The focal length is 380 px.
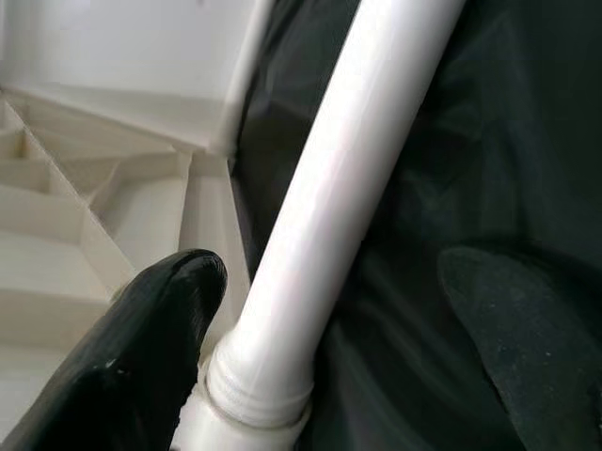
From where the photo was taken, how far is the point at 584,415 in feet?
0.19

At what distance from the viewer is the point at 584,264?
0.08 meters

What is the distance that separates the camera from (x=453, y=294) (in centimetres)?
9.4

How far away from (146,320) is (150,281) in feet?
0.04

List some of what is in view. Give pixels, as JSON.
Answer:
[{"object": "leg", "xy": [349, 188]}]

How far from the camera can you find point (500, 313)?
0.08m

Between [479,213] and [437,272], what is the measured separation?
0.80 inches

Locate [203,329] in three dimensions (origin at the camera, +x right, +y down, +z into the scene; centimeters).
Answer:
(-2.3, 2.6, 9.2)

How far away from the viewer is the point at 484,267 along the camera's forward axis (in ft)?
0.27

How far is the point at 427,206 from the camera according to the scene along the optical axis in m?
0.12

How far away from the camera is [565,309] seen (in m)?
0.06

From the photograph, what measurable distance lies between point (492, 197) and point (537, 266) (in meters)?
0.03

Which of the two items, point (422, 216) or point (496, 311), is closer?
point (496, 311)

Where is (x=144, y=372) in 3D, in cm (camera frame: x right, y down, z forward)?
(-2.5, 2.4, 6.0)

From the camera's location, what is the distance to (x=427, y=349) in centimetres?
10.6

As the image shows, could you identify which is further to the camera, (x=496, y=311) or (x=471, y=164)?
(x=471, y=164)
